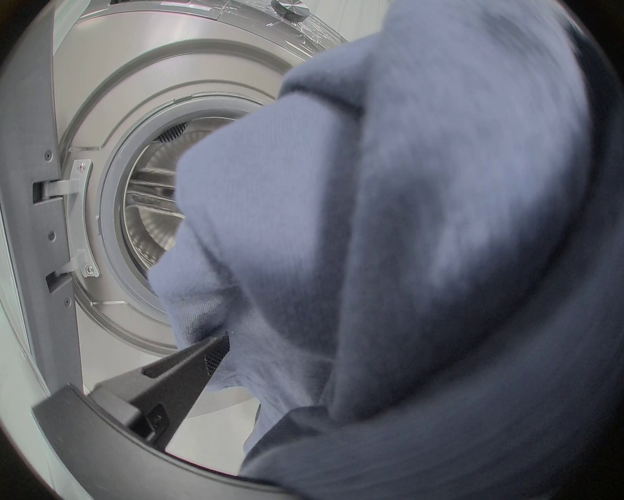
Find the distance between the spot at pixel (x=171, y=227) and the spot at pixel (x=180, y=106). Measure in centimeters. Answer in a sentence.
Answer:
Taking depth into account, the spot at pixel (x=171, y=227) and the spot at pixel (x=180, y=106) are 36.1 centimeters apart.
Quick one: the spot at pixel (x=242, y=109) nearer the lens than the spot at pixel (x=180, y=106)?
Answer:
No
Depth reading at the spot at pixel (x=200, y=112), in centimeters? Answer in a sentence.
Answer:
The camera sees the spot at pixel (x=200, y=112) at a depth of 14.1 centimeters.
